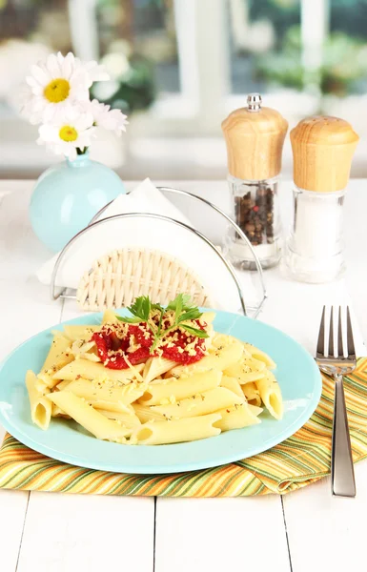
Q1. Along the viewing direction, how far away is the blue vase (centimeters)?
A1. 105.8

Q2. Kindly provide the distance between the napkin holder at (148, 269) and the blue vase at (71, 198). In centimeters, please.
A2. 12.1

Q3. Can you estimate how far the silver fork at (339, 407) is from the white paper napkin at (146, 240) (centimeters)?
A3. 24.5

Q4. dist the surface at (316, 81) to the surface at (193, 0) (centimeters)?
A4. 15.5

